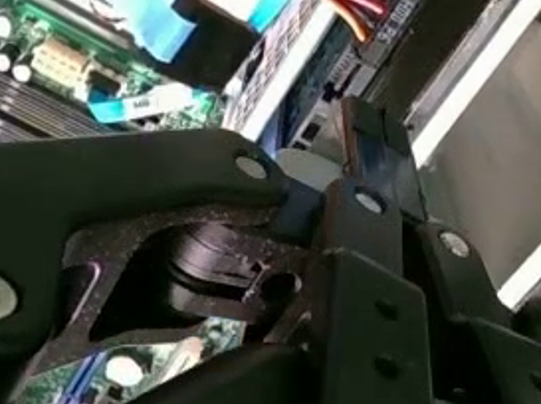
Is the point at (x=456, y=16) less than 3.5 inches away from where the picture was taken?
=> no
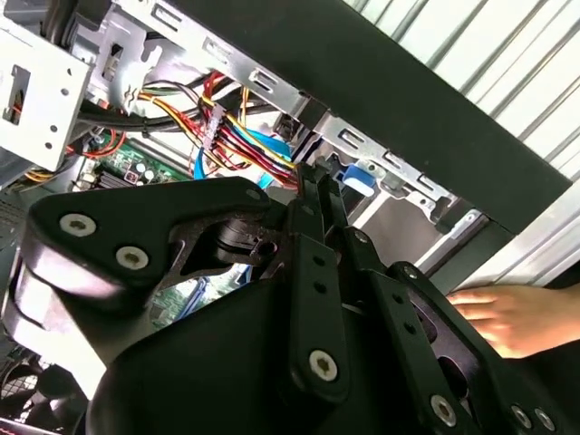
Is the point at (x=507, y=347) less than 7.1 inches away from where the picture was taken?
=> no
